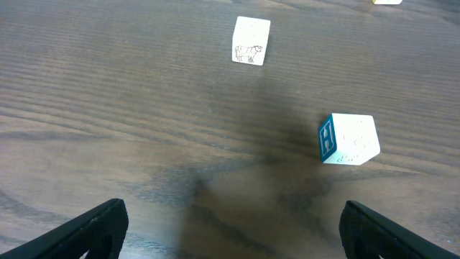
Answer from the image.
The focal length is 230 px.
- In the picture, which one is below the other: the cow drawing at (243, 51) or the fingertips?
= the fingertips
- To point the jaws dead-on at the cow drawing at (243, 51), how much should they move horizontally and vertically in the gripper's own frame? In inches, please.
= right 0.4, up 1.7
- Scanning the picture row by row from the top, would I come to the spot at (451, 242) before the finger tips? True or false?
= false
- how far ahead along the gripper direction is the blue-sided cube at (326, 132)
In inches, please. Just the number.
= 3.5
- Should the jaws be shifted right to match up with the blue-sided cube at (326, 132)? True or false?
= true
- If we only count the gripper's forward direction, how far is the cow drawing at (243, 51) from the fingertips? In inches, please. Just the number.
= 6.0
